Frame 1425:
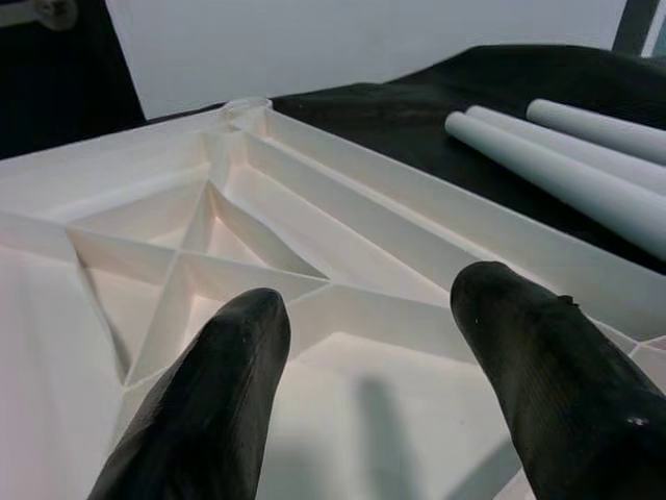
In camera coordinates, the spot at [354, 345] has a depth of 0.212 metres.
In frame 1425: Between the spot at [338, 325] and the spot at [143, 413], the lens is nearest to the spot at [143, 413].
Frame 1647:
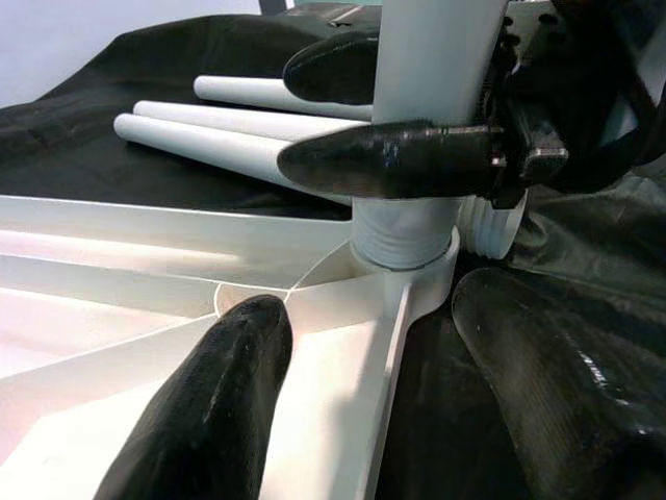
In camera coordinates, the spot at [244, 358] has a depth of 0.072 metres.
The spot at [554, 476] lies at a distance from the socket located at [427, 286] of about 0.133 metres.
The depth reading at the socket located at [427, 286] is 0.196 metres.
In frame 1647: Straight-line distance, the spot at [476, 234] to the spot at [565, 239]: 0.065 metres.
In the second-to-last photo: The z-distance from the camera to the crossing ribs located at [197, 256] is 0.247 metres.
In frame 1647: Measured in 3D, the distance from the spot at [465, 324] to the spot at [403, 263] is 0.086 metres.
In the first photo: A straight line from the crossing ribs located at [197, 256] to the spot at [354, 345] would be 0.107 metres long.
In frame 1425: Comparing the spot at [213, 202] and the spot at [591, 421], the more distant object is the spot at [213, 202].
